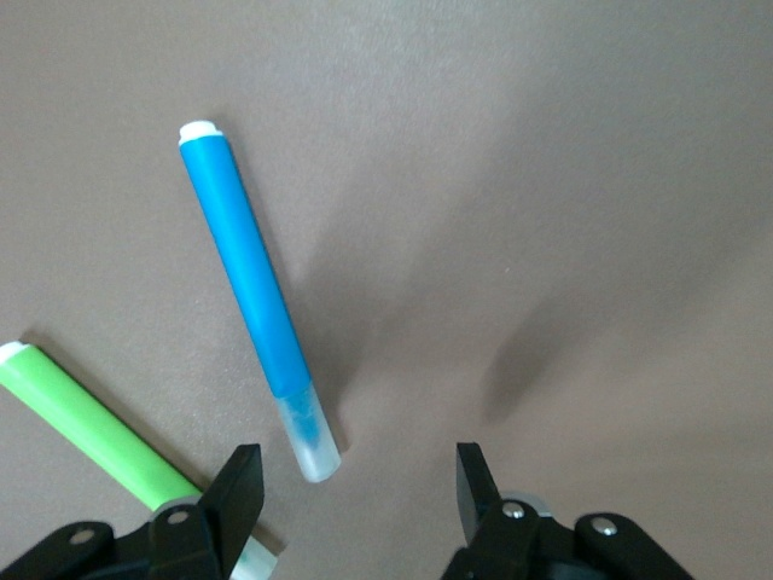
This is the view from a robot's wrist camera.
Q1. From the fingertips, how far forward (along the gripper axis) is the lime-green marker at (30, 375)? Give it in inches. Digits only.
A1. 0.2

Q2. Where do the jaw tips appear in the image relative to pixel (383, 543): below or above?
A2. Above.

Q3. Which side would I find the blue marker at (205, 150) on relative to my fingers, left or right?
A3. left

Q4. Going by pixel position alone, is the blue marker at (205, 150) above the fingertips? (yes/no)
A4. Yes.

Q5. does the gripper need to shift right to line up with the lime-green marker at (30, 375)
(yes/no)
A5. No.

